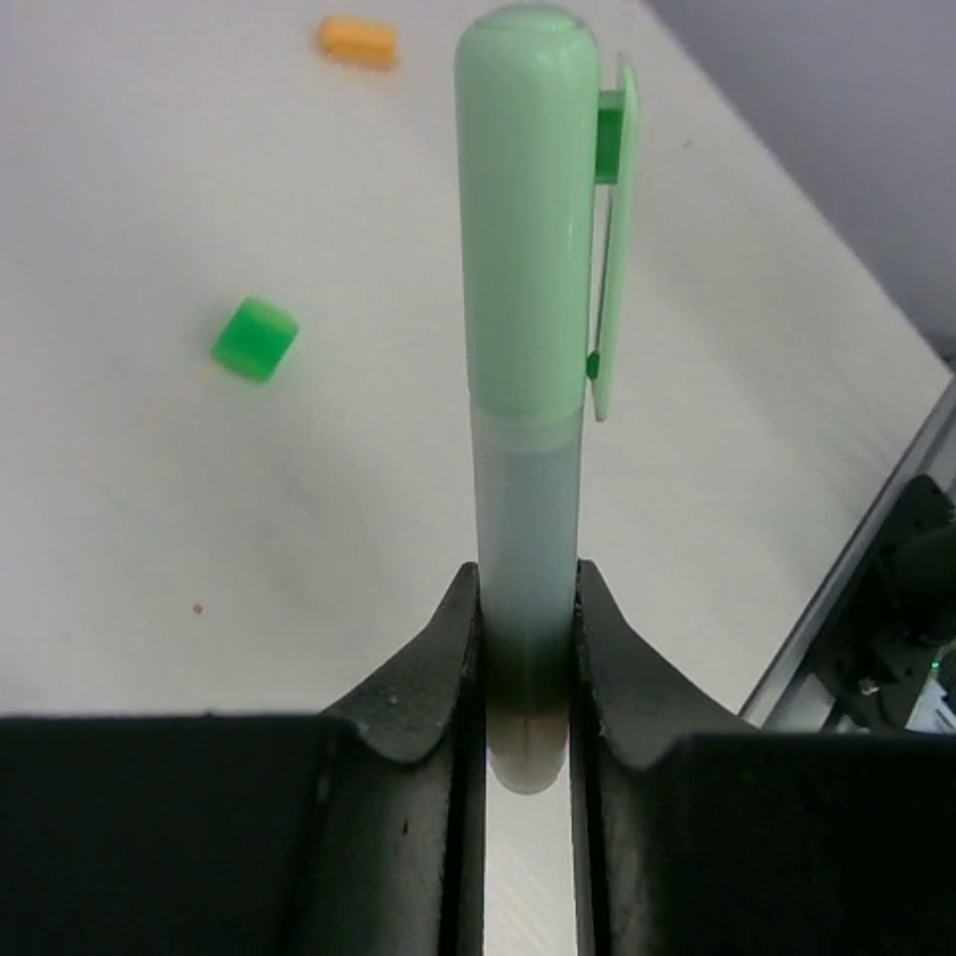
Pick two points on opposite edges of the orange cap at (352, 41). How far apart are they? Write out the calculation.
Physical size ≈ 4.5 cm
Opposite edges: (315, 35), (397, 50)
Apparent size = √((397 − 315)² + (50 − 35)²) = 83 px
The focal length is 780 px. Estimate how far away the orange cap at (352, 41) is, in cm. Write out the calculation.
Depth = focal length × physical size ÷ apparent size = 780 × 4.5 ÷ 83 = 42.3 cm
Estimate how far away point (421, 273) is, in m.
0.409
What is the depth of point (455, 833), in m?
0.071
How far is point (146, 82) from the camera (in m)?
0.372
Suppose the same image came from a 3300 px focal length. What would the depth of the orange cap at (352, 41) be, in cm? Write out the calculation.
Depth = focal length × physical size ÷ apparent size = 3300 × 4.5 ÷ 83 = 178.9 cm
